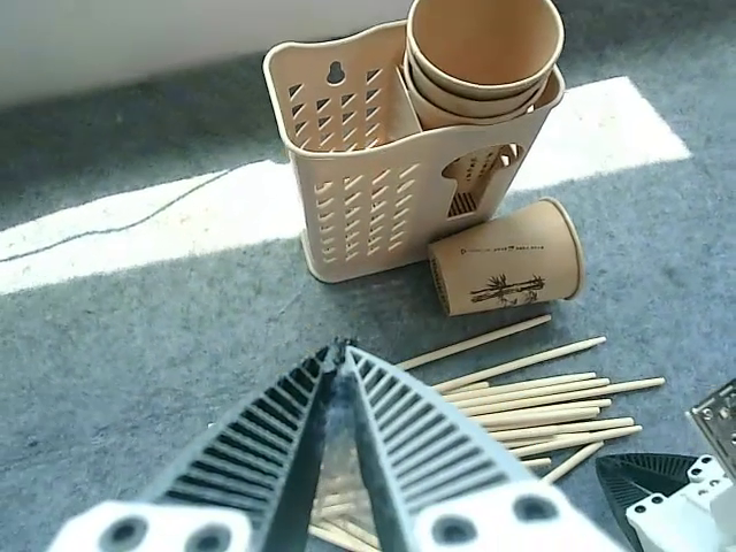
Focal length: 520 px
Along the camera's viewing axis, the cream slotted basket near x=346, y=173 is 26.1 cm out.
Point x=595, y=515 has a depth from the camera of 33.0 cm.
The estimated distance from point x=595, y=515 to the cream slotted basket near x=346, y=173 is 26.5 cm.
In this photo, of point x=619, y=472 and point x=398, y=297, the more distant one is point x=398, y=297.
The range from the camera to point x=192, y=270 is 39.1 cm.
Between point x=148, y=243 and point x=107, y=430, the lens is nearest to point x=107, y=430.
